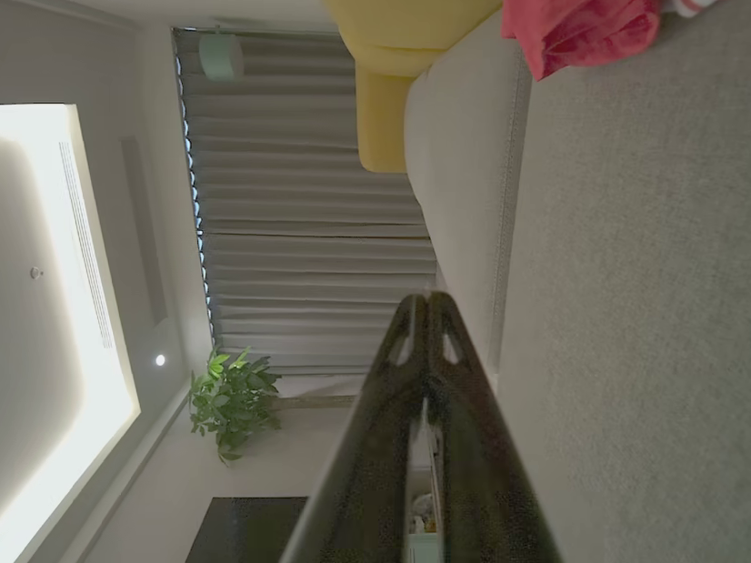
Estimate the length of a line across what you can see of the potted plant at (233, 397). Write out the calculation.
True size: about 79.5 cm
Edges: (232, 460), (234, 355)
Size in pixels = sqrt((234 - 232)^2 + (460 - 355)^2) = 105 px
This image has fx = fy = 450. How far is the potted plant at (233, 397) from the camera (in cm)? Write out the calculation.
Distance from the camera = focal length * true size / size in pixels = 450 * 79.5 / 105 = 340.7 cm
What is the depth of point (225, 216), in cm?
371.9
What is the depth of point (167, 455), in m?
3.333
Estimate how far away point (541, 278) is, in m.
0.303
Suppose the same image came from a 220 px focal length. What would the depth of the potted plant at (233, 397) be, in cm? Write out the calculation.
Distance from the camera = focal length * true size / size in pixels = 220 * 79.5 / 105 = 166.6 cm
